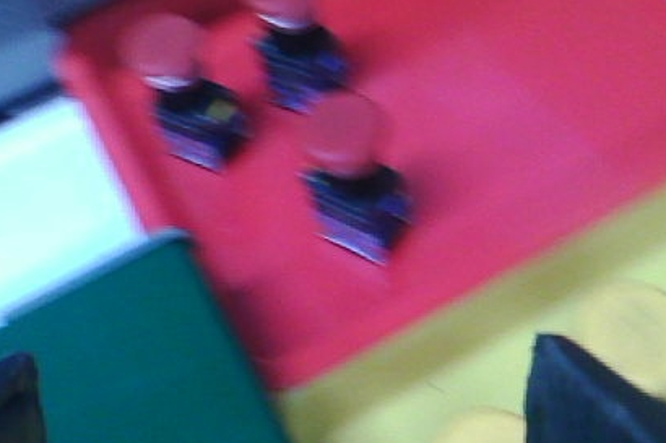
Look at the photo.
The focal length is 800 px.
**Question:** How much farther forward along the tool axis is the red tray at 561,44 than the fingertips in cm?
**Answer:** 33.3 centimetres.

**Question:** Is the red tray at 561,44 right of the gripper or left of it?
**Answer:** Right.

